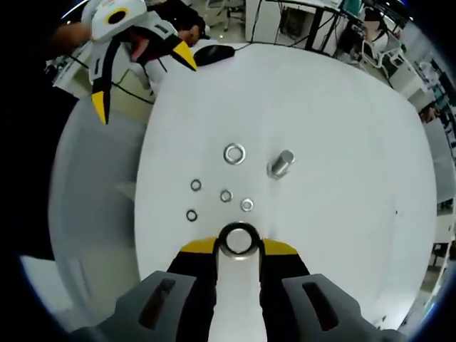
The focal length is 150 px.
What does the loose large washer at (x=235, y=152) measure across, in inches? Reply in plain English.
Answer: In reality, the loose large washer at (x=235, y=152) is 1.4 in wide.
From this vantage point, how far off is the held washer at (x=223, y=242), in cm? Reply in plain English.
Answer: The held washer at (x=223, y=242) has a depth from the camera of 12.3 cm.
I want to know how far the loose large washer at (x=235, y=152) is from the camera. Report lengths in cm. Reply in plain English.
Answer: The range from the camera to the loose large washer at (x=235, y=152) is 24.1 cm.
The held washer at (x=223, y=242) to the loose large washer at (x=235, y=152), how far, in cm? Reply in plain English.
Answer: Straight-line distance, the held washer at (x=223, y=242) to the loose large washer at (x=235, y=152): 15.2 cm.
